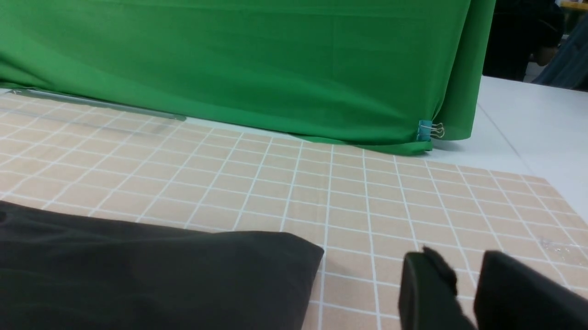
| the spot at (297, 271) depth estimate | 14.3 inches. |
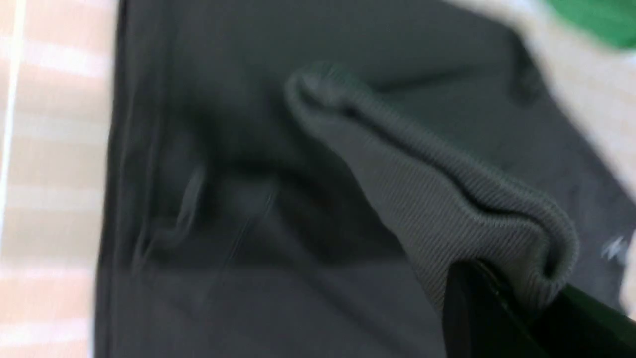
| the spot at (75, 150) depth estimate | 9.8 inches. |
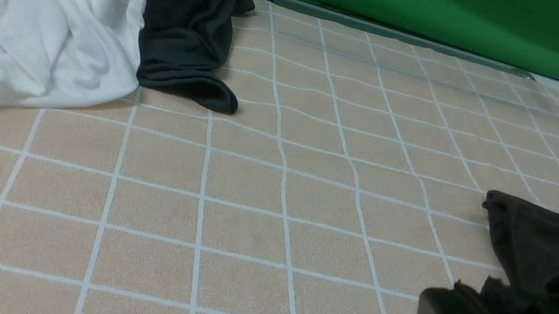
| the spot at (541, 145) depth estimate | 20.9 inches. |
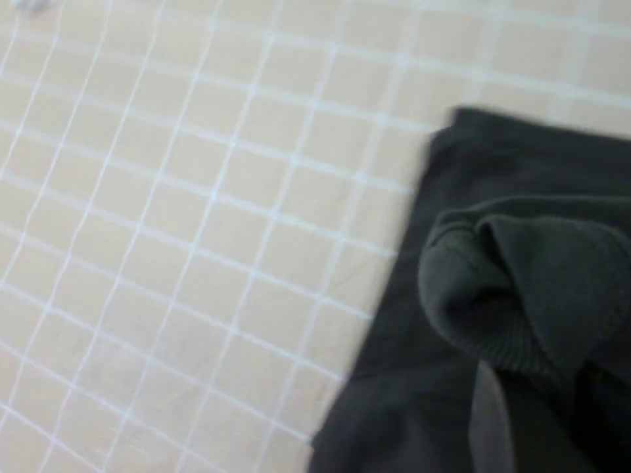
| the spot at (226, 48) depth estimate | 16.6 inches. |
